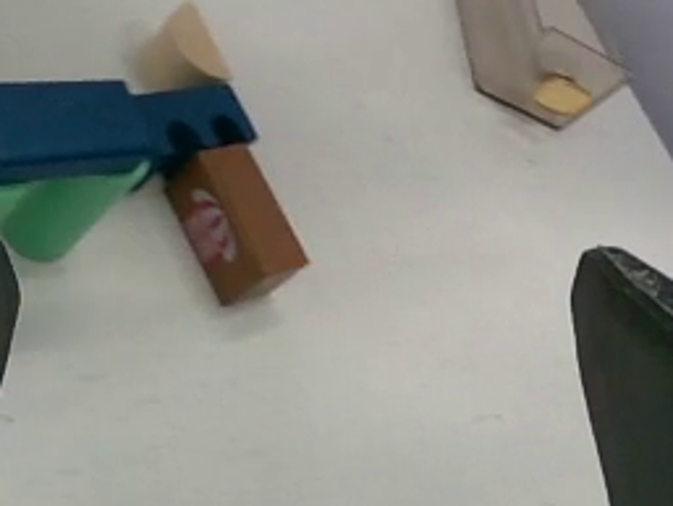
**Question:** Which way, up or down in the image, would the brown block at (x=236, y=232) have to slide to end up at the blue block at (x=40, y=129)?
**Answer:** up

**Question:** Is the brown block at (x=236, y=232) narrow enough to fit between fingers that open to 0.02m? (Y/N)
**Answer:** N

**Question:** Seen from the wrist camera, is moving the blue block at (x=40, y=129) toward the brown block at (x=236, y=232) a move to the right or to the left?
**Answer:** right

